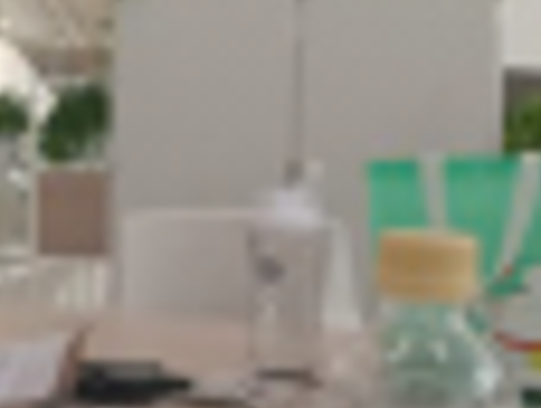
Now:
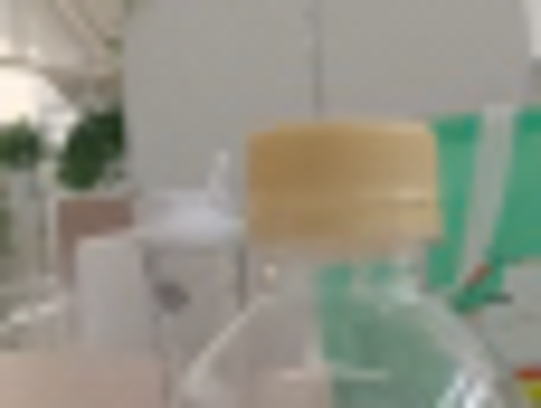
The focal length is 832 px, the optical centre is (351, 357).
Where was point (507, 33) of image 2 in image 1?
[482, 51]
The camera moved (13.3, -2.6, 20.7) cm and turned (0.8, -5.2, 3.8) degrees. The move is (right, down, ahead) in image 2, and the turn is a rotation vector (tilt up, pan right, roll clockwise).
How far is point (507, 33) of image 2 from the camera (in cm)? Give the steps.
Match in image 1: (482, 51)
Lens distortion: too large to triangulate
Depth: about 281.0 cm
